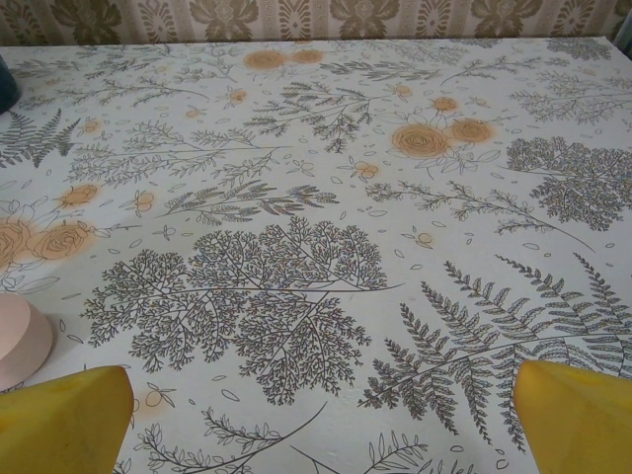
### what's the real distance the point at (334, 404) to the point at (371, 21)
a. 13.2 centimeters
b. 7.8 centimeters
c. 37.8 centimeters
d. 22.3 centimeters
c.

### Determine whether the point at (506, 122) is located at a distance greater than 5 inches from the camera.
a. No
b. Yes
b.

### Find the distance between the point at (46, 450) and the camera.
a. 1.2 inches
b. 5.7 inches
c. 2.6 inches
c.

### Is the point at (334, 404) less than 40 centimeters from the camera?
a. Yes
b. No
a.

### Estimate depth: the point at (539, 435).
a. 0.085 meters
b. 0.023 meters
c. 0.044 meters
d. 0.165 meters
a.

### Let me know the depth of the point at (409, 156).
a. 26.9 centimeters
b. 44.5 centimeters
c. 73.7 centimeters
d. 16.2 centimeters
a.

